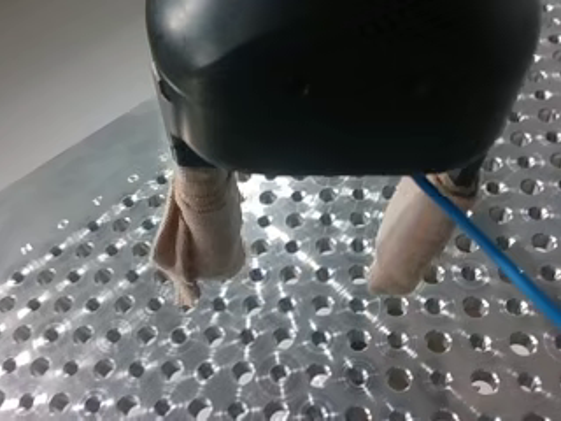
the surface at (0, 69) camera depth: 174.1 cm
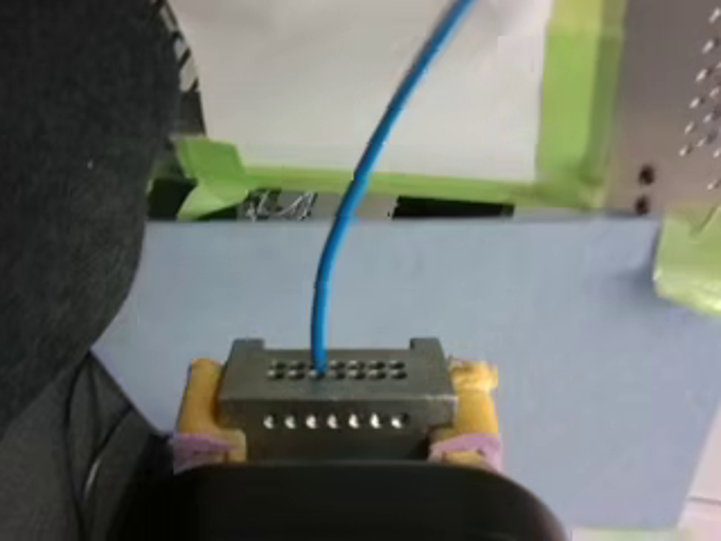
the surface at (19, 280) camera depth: 35.4 cm
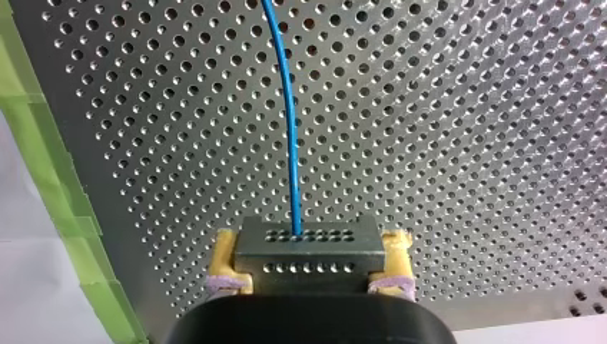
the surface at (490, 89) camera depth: 36.3 cm
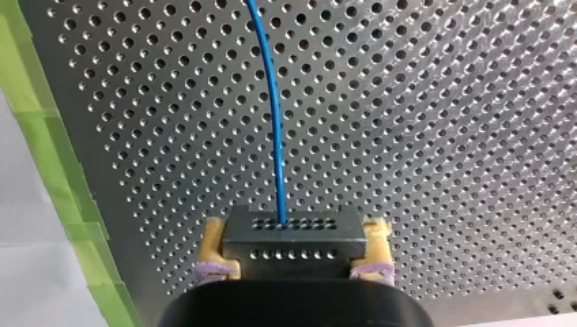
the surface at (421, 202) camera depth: 43.2 cm
